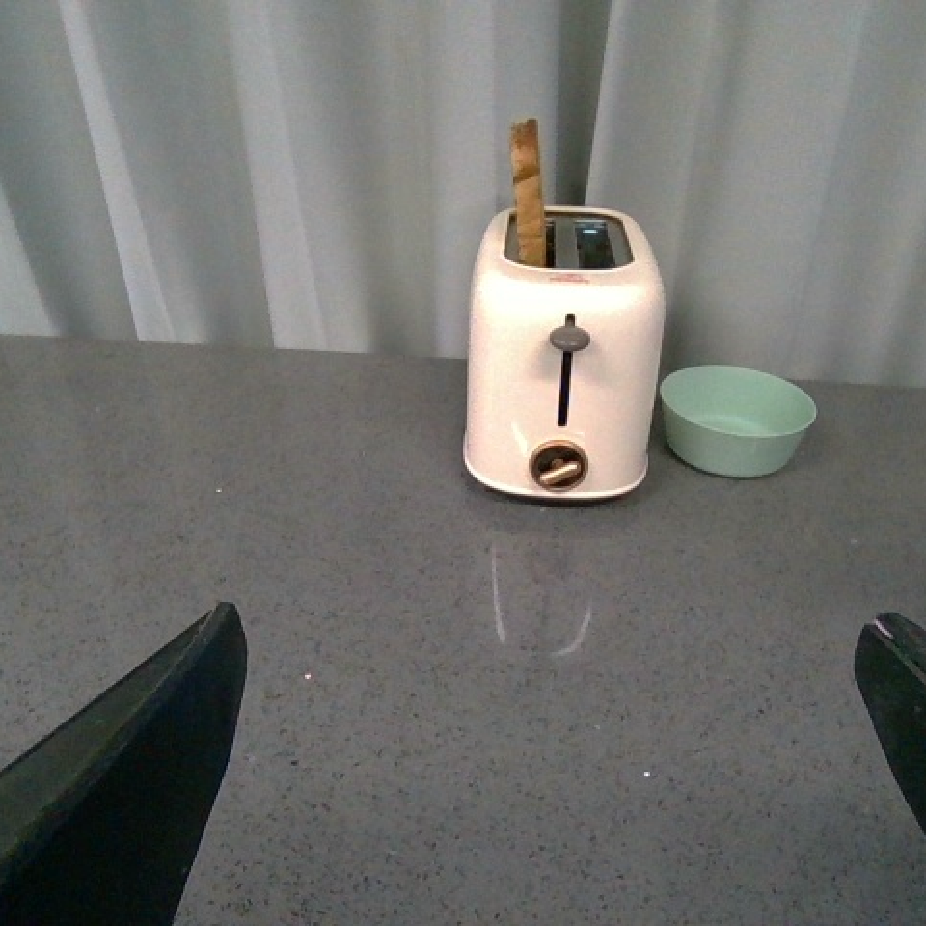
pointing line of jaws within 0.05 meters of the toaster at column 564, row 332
No.

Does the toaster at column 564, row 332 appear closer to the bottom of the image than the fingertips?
No.

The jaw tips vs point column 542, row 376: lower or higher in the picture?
The jaw tips are lower in the picture.

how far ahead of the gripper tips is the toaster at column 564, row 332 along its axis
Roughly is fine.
The fingertips would draw level with the toaster at column 564, row 332 after a forward move of 36 centimeters.

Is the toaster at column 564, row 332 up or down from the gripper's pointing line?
For pointing at the toaster at column 564, row 332, the required vertical shift in the end effector's frame is down.

